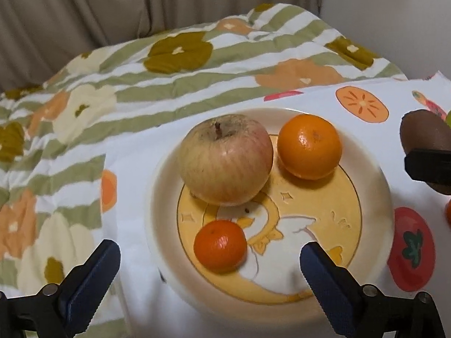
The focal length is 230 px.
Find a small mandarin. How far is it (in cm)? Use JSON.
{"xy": [221, 242], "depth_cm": 14.0}
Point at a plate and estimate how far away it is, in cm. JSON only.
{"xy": [345, 212], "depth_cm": 16.9}
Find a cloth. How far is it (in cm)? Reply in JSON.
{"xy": [40, 184], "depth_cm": 50.9}
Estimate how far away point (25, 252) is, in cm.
37.7
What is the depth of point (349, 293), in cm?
6.5
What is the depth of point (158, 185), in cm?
17.9
